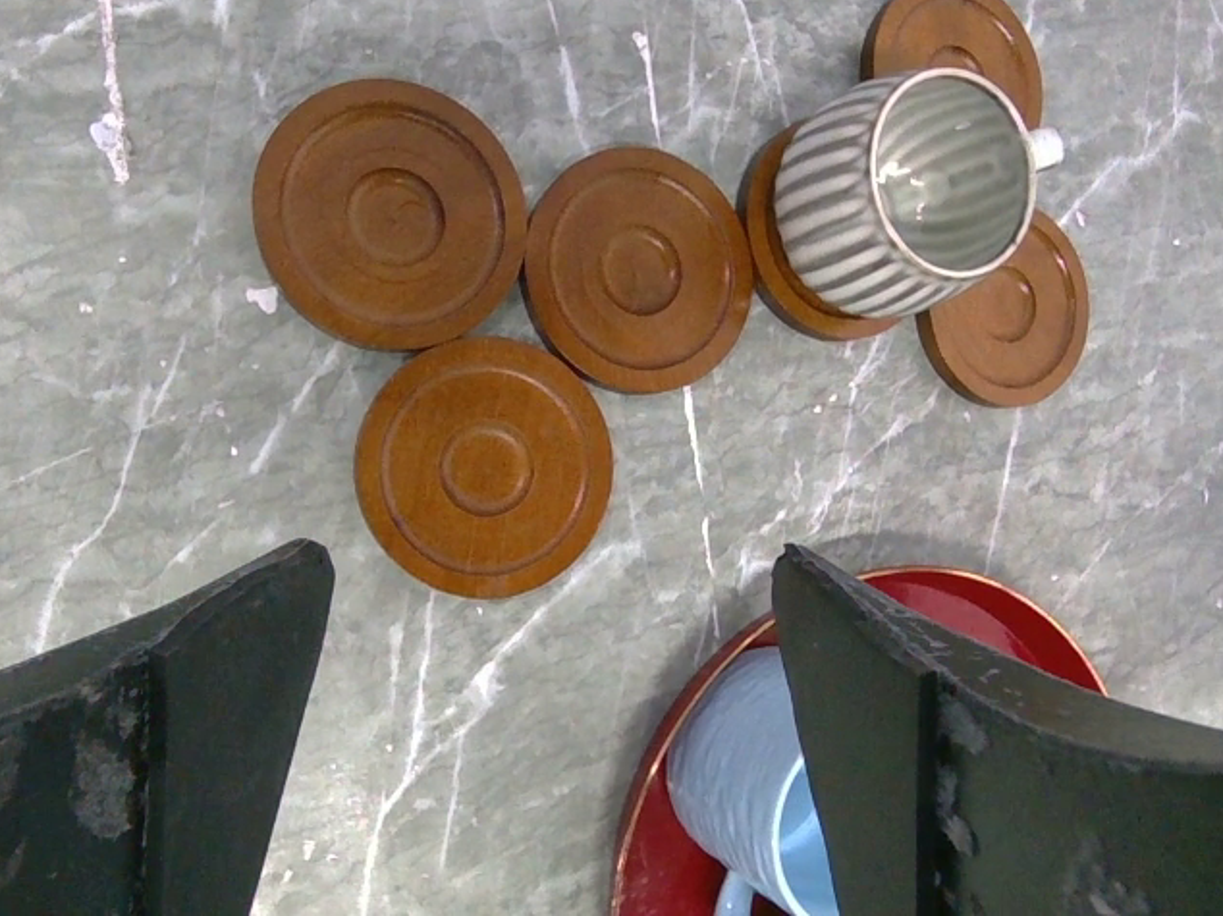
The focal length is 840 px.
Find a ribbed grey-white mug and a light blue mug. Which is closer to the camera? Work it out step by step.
Ribbed grey-white mug: pixel (915, 162), depth ≈ 37.6 cm
Light blue mug: pixel (737, 781), depth ≈ 32.5 cm
Depths: 32.5 < 37.6
Closer: light blue mug
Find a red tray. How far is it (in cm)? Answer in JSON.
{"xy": [670, 878], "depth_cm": 37.3}
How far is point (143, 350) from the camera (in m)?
0.317
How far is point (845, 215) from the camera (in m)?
0.332
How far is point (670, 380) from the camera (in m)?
0.375
